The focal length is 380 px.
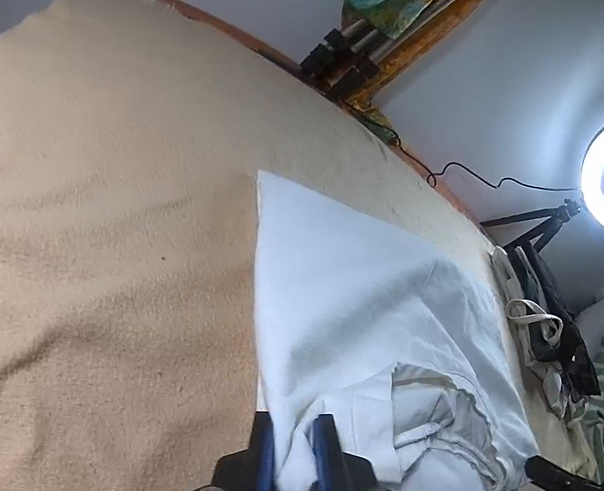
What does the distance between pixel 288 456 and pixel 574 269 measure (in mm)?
1007

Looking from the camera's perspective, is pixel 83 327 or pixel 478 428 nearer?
pixel 83 327

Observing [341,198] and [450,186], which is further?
[450,186]

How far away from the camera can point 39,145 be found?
0.14 m

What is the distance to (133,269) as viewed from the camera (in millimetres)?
143

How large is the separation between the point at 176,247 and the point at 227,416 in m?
0.08

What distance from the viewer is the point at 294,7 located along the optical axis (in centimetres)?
41.9

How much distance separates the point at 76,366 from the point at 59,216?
0.211 ft

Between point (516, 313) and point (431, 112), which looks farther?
point (431, 112)

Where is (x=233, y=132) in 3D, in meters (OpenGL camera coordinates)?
(-0.046, 0.079, -0.253)

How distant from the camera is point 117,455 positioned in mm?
98

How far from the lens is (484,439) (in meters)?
0.17

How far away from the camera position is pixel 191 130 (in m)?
0.22

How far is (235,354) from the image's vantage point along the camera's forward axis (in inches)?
5.99

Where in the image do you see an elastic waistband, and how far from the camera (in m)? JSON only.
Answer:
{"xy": [367, 428], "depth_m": 0.137}

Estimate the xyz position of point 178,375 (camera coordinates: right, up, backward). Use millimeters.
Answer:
(-46, -47, -130)

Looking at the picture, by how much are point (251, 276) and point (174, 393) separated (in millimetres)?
74

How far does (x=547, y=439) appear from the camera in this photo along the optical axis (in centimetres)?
37.8
